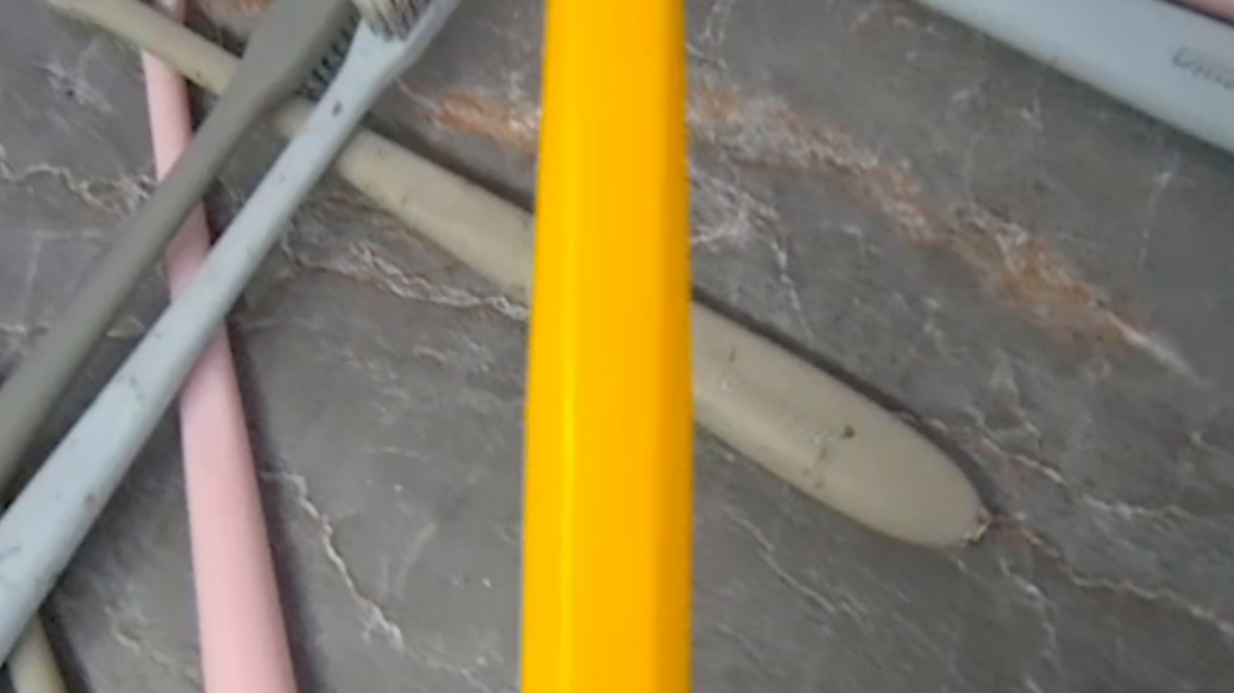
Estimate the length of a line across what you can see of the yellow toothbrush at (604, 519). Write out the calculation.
Physical size ~ 1.1 cm
Edge pixels: (527, 519), (693, 520)
Size in the image = sqrt((693 - 527)**2 + (520 - 519)**2) = 166 px
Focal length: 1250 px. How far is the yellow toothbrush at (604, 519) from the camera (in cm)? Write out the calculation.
Distance from the camera = focal length * physical size / size in the image = 1250 * 1.1 / 166 = 8.3 cm
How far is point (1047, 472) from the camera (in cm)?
18.2
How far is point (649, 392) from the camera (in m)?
0.085
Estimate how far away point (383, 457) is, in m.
0.197
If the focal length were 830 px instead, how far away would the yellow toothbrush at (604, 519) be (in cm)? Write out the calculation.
Distance from the camera = focal length * physical size / size in the image = 830 * 1.1 / 166 = 5.5 cm
